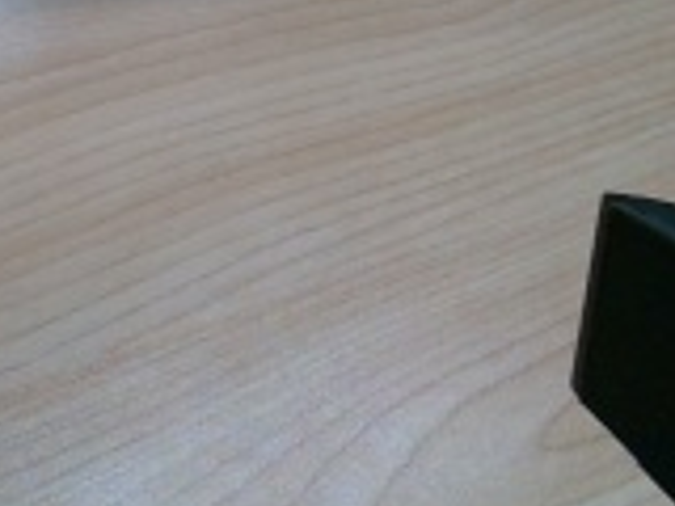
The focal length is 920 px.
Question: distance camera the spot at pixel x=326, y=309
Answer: 8.0 in

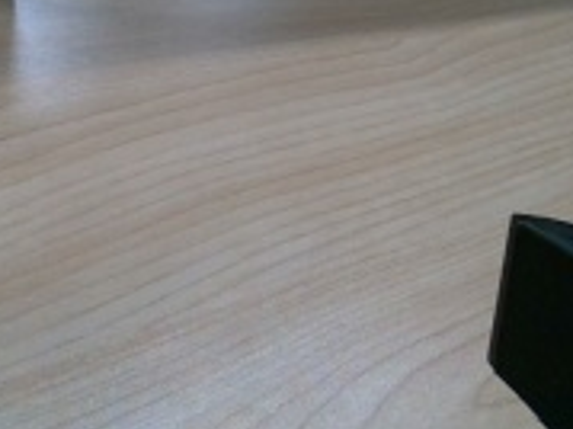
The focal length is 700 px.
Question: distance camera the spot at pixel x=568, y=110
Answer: 12.7 in

